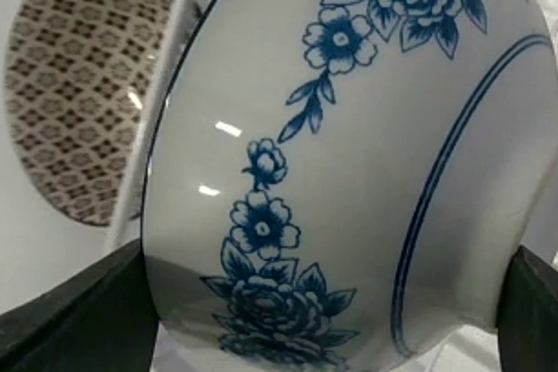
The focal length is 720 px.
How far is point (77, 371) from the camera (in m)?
0.104
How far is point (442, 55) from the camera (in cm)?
12.0
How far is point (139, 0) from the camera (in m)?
0.331
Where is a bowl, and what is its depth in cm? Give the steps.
Pixel: (356, 157)
Endpoints: (190, 47), (511, 253)
Apparent size = √((511 - 190)² + (253 - 47)²) = 381 px
Physical size ≈ 6.5 cm
Depth = focal length · physical size / apparent size = 720 · 6.5 / 381 = 12.3 cm
